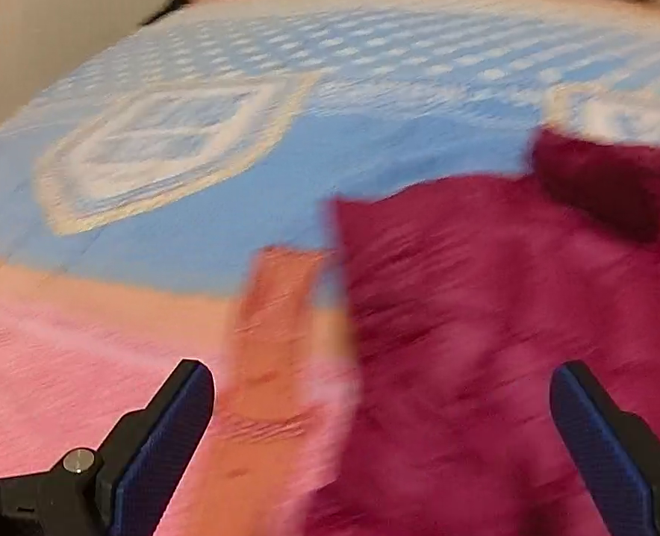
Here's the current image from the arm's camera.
Which one is deeper in the image, the spot at pixel (652, 482) or the spot at pixel (472, 375)?
=> the spot at pixel (472, 375)
Judging by depth only, is the spot at pixel (77, 322) nearer to the viewer than the spot at pixel (520, 375)? True or false?
=> false
How far away does the spot at pixel (600, 210) sit from the point where this was shot?
=> 26.5 cm
In terms of depth, which comes first from the camera: the spot at pixel (201, 134) or the spot at pixel (199, 486)?
=> the spot at pixel (199, 486)
What is the Euclidean distance between the spot at pixel (201, 134) and the spot at pixel (520, 375)?
=> 40.2 cm
